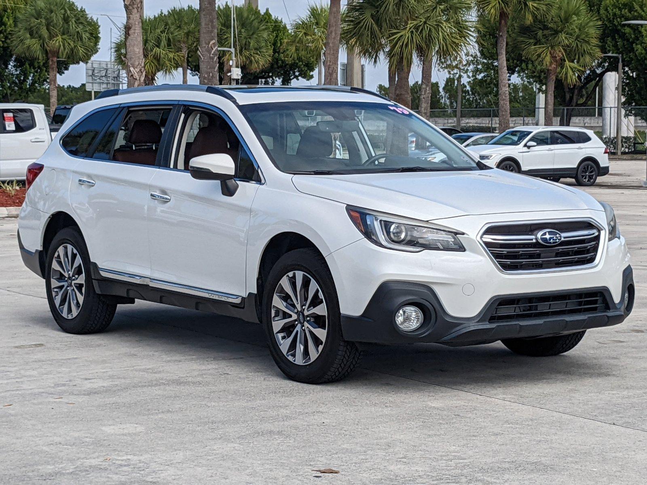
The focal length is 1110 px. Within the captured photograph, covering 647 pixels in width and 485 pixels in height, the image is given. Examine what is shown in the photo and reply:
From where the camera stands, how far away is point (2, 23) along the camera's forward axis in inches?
2598

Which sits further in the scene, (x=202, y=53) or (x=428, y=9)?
(x=428, y=9)

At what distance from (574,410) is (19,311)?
5.33 m

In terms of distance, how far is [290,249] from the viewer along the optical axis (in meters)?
6.61

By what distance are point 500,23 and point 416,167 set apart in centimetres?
3790

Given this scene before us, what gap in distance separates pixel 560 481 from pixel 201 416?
1.99 metres

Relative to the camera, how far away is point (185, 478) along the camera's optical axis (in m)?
4.61

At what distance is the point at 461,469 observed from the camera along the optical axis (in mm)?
4723

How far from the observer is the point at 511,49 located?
6222 centimetres

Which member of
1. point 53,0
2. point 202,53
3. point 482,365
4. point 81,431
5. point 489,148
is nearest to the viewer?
point 81,431

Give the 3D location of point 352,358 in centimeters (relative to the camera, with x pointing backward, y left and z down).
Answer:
(-633, -17, 66)

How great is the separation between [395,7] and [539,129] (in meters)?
5.95

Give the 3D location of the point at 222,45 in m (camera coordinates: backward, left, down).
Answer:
(-70.06, 6.37, -12.37)

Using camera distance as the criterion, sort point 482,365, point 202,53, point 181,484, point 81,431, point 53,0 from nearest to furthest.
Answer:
point 181,484, point 81,431, point 482,365, point 202,53, point 53,0

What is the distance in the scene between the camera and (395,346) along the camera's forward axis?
305 inches

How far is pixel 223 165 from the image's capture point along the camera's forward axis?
266 inches

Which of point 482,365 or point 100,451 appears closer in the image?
point 100,451

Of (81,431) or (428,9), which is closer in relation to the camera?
(81,431)

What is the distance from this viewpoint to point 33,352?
7.62 m

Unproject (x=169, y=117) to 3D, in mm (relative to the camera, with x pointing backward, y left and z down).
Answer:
(-7746, 1072, -873)

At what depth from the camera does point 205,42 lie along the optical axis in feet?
80.0

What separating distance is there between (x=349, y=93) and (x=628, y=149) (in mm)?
53679

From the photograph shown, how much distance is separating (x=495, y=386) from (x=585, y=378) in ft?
2.00
